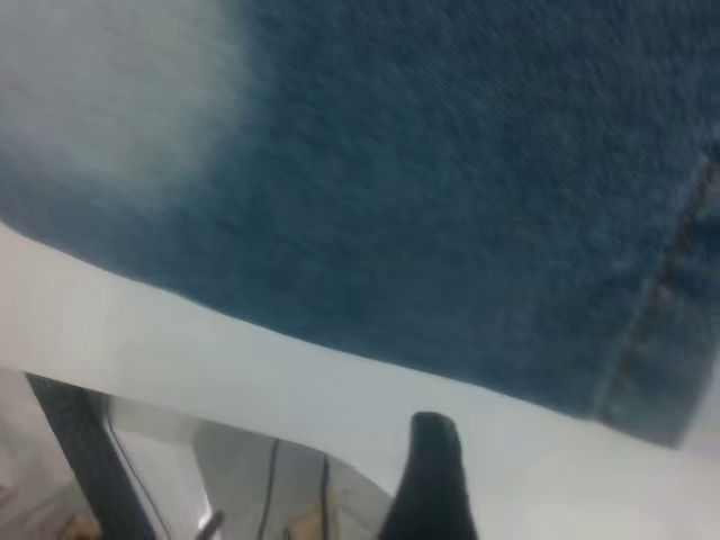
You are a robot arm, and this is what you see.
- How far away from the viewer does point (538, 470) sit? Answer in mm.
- I'd estimate 185 mm.
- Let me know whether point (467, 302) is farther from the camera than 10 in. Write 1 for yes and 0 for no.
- 0
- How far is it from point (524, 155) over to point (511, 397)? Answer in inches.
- approx 2.6 in
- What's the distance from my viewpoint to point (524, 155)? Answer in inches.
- 5.9 in, roughly.
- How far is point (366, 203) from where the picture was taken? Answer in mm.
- I'd estimate 176 mm.
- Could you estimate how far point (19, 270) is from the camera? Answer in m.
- I'd say 0.291 m.
